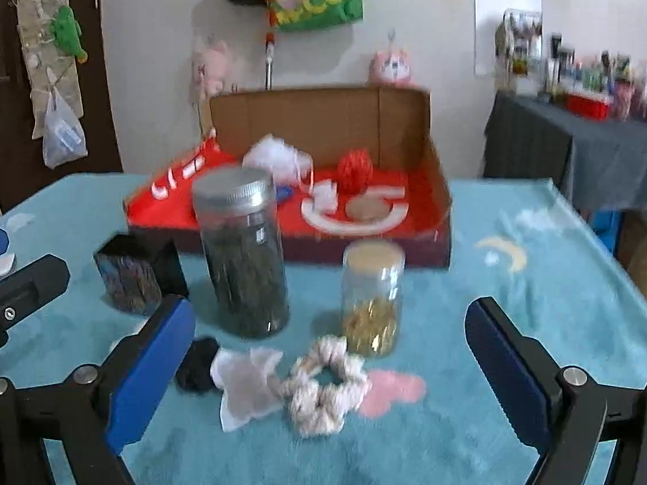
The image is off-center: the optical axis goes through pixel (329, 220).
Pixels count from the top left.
so where's the red pompom relative to the camera? x, y, z please, in inches, axes x right, y up, z forward. (1.5, 1.6, 18.8)
